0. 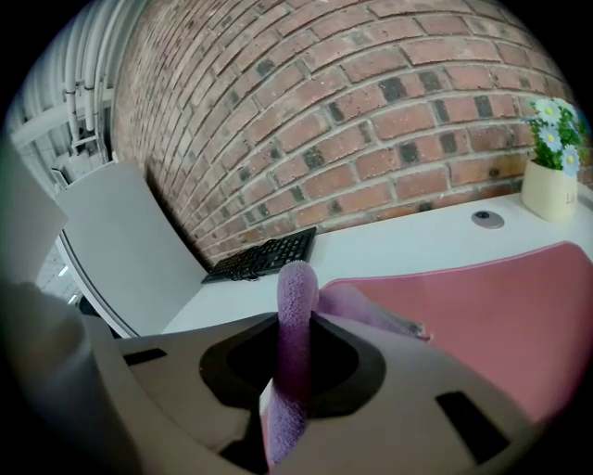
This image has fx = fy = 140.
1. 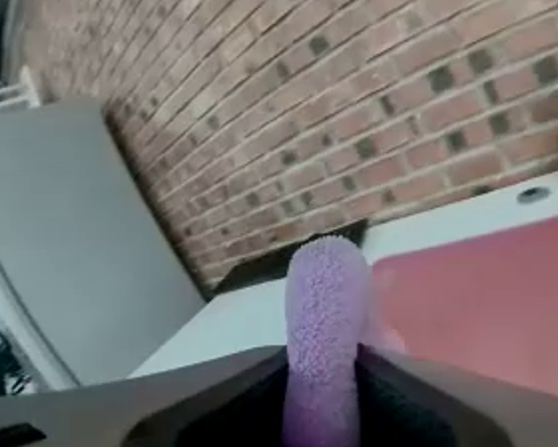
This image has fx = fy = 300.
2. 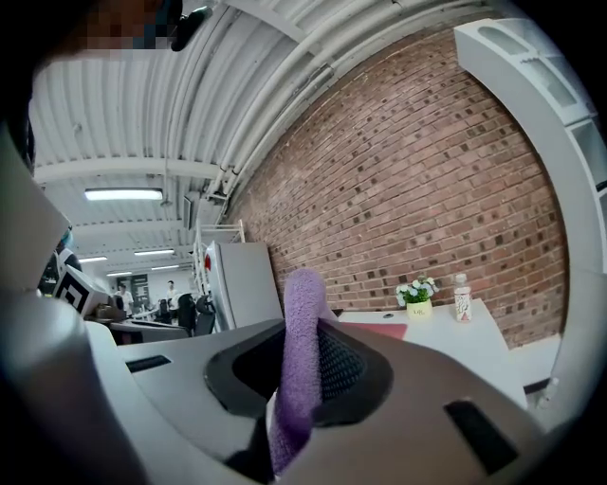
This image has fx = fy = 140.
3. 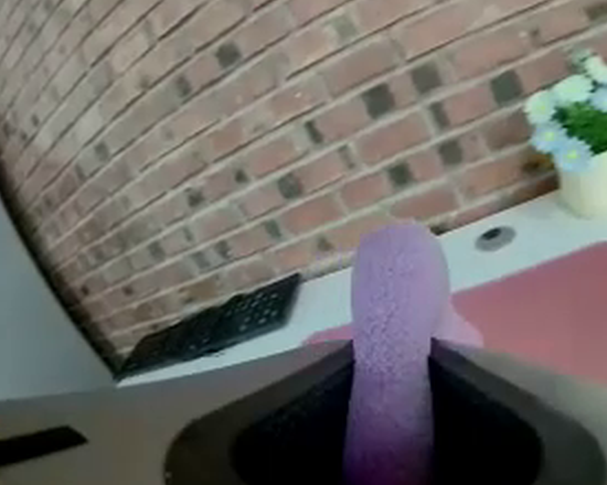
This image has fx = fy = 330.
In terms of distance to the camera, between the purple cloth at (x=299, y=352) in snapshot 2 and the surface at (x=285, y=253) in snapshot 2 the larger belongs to the surface at (x=285, y=253) in snapshot 2.
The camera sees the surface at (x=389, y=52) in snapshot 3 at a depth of 40.4 centimetres.
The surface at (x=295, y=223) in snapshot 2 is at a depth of 126.4 centimetres.
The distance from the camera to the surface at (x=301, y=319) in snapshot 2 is 8.9 centimetres.
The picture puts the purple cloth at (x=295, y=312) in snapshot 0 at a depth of 9.0 centimetres.
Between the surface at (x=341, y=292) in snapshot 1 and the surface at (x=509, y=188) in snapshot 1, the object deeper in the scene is the surface at (x=509, y=188) in snapshot 1.
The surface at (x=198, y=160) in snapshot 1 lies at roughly 88.5 centimetres from the camera.
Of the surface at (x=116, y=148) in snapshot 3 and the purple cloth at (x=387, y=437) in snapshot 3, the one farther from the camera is the surface at (x=116, y=148) in snapshot 3.
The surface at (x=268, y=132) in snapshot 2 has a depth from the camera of 118.9 centimetres.
